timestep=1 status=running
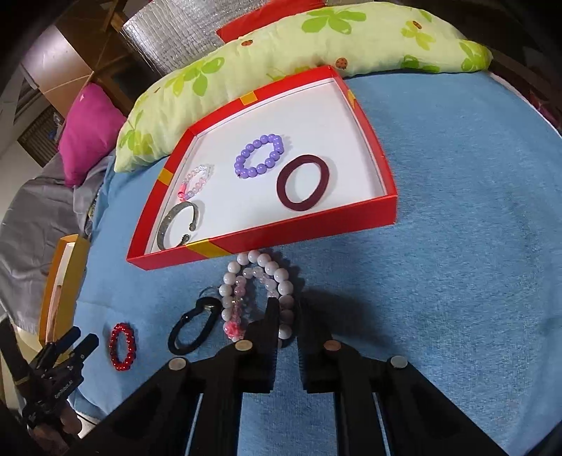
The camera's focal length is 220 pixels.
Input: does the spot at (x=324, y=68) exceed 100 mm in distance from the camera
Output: yep
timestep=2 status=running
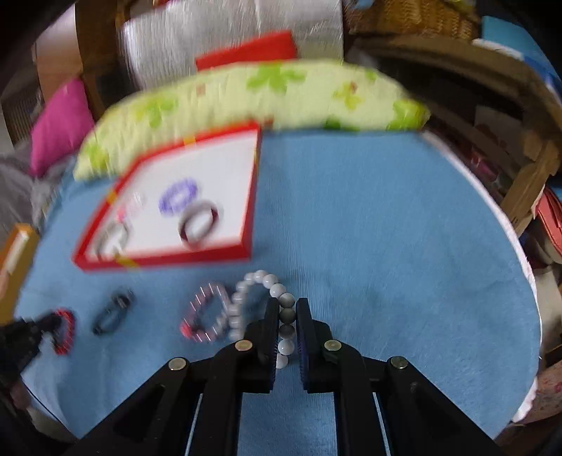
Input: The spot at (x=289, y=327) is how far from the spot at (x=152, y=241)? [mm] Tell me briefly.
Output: 195 mm
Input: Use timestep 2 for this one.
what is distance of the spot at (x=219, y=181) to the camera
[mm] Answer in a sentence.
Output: The depth is 269 mm.
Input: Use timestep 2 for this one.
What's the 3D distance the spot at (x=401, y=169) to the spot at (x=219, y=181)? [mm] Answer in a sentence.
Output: My estimate is 258 mm.
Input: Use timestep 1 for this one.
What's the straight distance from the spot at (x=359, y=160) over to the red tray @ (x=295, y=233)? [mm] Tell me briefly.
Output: Estimated: 84 mm.
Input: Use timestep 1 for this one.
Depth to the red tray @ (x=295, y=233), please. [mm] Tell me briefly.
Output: 140 mm.
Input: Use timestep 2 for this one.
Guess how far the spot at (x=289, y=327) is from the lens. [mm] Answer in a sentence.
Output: It's about 118 mm away.
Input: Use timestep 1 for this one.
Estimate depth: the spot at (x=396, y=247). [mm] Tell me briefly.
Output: Looks like 122 mm.
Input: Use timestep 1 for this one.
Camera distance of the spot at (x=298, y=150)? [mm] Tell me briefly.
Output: About 192 mm.
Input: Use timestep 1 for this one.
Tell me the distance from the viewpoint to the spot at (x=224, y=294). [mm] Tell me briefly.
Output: Around 148 mm.
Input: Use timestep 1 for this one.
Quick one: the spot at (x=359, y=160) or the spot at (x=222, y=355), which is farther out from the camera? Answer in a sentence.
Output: It's the spot at (x=359, y=160).
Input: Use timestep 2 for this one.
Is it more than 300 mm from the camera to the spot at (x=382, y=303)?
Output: nope
